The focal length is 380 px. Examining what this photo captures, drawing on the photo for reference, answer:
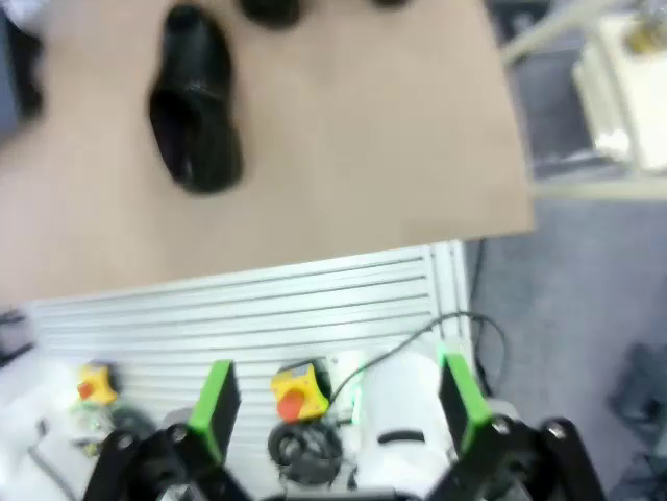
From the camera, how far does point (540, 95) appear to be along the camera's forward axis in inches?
43.97

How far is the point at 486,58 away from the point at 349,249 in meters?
0.279

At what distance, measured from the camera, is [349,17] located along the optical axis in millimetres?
382

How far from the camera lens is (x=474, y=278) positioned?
1.295 m

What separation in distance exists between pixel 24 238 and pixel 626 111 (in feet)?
3.812

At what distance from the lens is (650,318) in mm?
1203

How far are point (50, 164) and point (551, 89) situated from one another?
146.2cm

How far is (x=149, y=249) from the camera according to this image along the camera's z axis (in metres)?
0.493

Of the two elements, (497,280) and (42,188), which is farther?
(497,280)

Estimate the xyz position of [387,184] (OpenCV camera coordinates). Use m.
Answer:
(0.061, -0.085, 0.422)

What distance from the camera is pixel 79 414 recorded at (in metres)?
0.717

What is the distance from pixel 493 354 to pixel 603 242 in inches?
24.24

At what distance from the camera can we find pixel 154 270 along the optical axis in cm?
50.0

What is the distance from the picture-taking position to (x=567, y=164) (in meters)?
1.161

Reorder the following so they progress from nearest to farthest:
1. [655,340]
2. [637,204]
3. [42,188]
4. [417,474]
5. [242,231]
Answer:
[417,474], [242,231], [42,188], [637,204], [655,340]

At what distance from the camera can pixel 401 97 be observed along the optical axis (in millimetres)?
396

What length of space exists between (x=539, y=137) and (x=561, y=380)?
0.978 metres

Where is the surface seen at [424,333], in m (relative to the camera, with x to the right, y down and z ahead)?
(0.147, 0.119, 0.592)

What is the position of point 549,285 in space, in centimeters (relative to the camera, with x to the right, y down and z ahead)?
(80.5, 9.8, 125.6)

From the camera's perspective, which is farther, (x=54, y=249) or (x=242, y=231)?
(x=54, y=249)

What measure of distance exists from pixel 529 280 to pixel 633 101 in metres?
0.859

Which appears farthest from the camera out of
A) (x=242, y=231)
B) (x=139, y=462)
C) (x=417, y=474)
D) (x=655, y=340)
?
(x=655, y=340)
